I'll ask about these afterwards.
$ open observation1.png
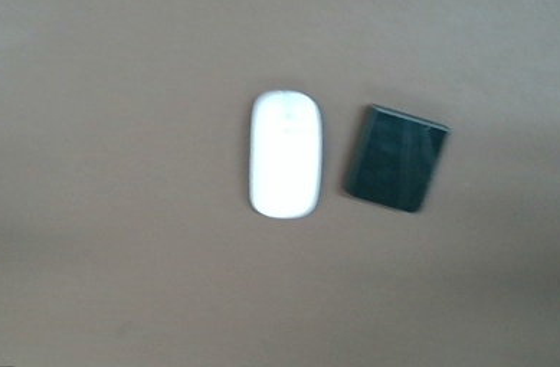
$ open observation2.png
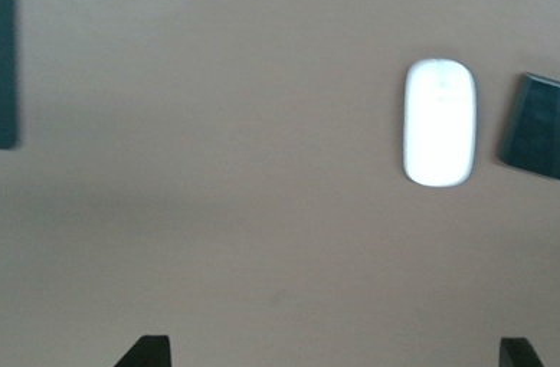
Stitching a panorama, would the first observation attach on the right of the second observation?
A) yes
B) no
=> A
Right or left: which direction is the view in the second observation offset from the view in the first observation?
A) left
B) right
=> A
